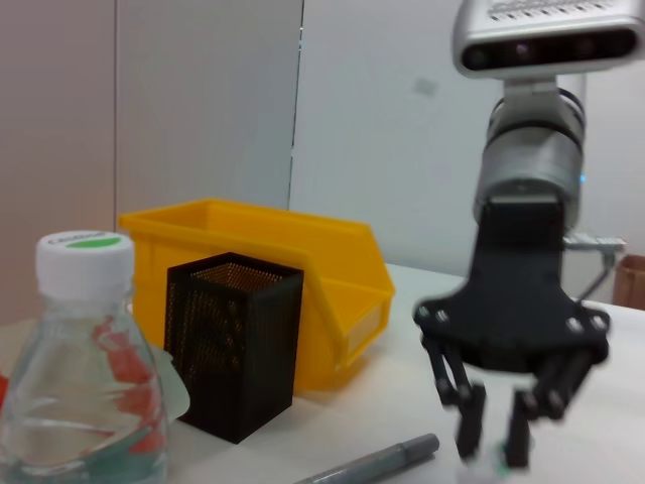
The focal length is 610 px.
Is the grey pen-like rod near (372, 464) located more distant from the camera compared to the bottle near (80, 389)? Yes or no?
Yes
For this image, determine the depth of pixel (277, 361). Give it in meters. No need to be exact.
0.44 meters
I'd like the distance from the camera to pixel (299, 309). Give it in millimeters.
457 millimeters
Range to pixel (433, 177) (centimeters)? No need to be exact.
91 centimeters
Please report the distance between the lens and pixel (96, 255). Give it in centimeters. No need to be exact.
20 centimeters
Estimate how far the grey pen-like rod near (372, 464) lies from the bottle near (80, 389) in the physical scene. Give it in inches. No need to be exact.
9 inches
